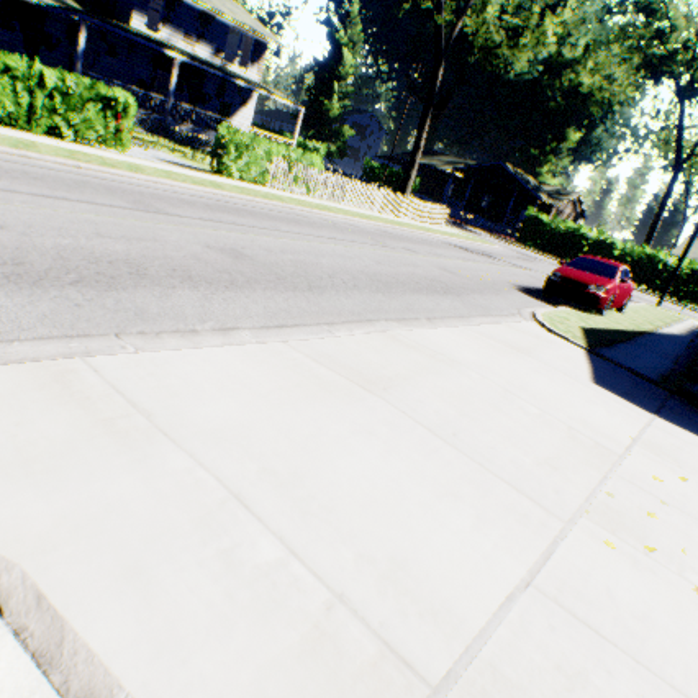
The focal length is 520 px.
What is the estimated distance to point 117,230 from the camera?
26.0 feet

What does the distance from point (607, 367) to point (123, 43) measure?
33509 mm

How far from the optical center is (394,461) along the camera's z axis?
13.0ft

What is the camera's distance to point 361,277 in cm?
1028

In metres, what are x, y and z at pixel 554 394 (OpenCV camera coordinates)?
(2.74, 0.61, 6.91)

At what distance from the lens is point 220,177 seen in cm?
1876

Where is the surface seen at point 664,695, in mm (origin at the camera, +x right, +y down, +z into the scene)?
(1630, 1790, 2666)

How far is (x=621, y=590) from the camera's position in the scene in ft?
11.1

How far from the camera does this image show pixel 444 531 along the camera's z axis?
3374 mm

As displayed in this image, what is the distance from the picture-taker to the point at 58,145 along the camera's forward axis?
45.0ft

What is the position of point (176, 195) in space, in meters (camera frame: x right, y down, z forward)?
(-4.14, -3.67, 12.71)

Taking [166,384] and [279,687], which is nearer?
[279,687]

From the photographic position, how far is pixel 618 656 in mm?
2830

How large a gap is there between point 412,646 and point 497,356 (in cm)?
570

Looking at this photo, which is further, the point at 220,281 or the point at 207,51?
the point at 207,51

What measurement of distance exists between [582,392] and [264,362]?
4850 millimetres

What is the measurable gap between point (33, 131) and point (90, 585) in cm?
1547

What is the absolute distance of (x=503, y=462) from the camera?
179 inches

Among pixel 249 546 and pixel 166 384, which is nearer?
pixel 249 546

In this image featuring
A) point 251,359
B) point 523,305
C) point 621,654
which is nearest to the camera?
point 621,654

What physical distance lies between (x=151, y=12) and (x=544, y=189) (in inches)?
1690

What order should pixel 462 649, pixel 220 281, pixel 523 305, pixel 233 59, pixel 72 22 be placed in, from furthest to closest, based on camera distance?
pixel 233 59, pixel 72 22, pixel 523 305, pixel 220 281, pixel 462 649

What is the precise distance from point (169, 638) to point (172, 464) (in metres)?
1.15
